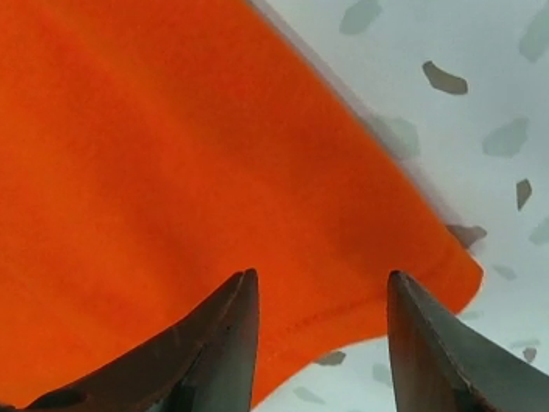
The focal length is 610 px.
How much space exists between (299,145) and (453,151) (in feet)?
0.145

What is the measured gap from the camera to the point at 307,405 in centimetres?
24.2

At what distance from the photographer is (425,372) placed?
9.0 centimetres

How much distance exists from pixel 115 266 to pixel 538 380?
154 millimetres

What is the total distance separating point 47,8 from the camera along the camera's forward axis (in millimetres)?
156

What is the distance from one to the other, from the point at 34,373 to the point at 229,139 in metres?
0.133

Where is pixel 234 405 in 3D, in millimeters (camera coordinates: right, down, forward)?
(-7, 35, 109)

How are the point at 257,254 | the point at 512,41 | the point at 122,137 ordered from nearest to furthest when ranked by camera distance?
the point at 512,41
the point at 122,137
the point at 257,254

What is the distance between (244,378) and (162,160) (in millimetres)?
80

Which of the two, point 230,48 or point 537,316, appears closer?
point 230,48

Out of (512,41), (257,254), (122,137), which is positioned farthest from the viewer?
(257,254)

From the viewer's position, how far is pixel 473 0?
0.148 meters

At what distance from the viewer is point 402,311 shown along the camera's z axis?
119 millimetres

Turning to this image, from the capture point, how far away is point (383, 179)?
0.175 metres

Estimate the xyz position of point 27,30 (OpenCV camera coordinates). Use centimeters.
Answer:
(-6.2, -4.4, 16.0)

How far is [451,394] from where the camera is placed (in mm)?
73

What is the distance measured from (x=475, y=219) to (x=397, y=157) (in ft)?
0.110

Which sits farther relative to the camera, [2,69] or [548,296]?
[548,296]

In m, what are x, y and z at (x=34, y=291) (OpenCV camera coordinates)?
(-0.082, 0.029, 0.216)

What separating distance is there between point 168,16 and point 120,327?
0.380 ft

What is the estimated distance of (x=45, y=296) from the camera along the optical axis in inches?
8.55

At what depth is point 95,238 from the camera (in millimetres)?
200

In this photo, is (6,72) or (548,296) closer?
(6,72)
